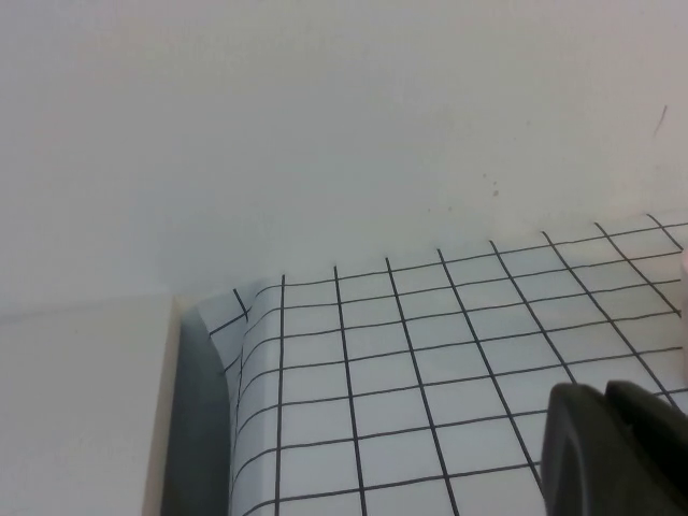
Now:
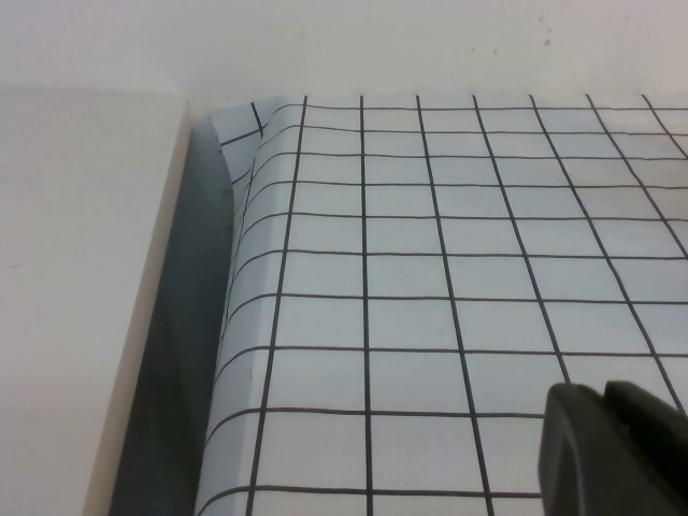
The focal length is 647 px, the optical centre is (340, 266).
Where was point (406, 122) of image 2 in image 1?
[380, 286]
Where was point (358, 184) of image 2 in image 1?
[342, 361]
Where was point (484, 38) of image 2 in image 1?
[437, 201]
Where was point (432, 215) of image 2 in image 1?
[415, 384]
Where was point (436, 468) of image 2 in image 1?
out of view
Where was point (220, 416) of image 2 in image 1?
out of view
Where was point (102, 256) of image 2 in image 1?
[104, 480]
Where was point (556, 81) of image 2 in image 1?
[512, 225]
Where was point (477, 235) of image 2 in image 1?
[461, 399]
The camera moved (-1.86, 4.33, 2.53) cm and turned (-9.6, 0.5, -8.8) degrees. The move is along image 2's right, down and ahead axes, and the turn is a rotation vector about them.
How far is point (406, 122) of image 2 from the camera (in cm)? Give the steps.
In image 1: (380, 286)
Lens distortion: small
Without the rotation = (380, 286) rotated by (9.6, -0.5, 8.8) degrees = (379, 183)
Disparity in y = 183 - 122 = 61 px
Pixels from centre = 183 - 266 = -83 px
Depth = (focal length * move down - pixels from centre * move ahead) / disparity = (647 * 4.33 - (-83) * 2.53) / 61 = (2801.51 - (-209.99)) / 61 = 3011.5 / 61 = 49.4 cm
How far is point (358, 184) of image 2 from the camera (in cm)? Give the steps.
In image 1: (342, 361)
Lens distortion: small
Without the rotation = (342, 361) rotated by (9.6, -0.5, 8.8) degrees = (330, 251)
Disparity in y = 251 - 184 = 67 px
Pixels from centre = 251 - 266 = -15 px
Depth = (focal length * move down - pixels from centre * move ahead) / disparity = (647 * 4.33 - (-15) * 2.53) / 67 = (2801.51 - (-37.95)) / 67 = 2839.46 / 67 = 42.4 cm
